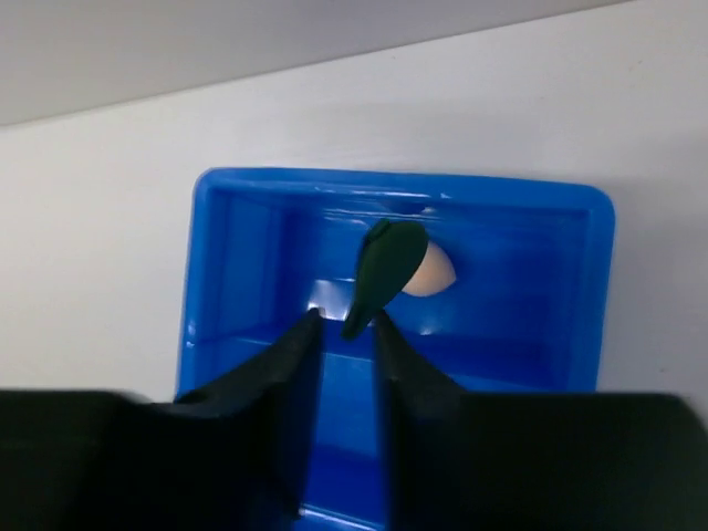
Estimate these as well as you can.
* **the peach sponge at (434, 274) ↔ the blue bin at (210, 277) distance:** 12.3 cm
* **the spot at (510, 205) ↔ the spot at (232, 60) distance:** 21.6 cm
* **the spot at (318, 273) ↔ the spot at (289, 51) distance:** 14.9 cm
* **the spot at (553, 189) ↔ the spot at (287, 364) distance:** 13.7 cm
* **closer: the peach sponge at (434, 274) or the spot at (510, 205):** the spot at (510, 205)
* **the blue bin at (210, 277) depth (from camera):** 23.3 cm
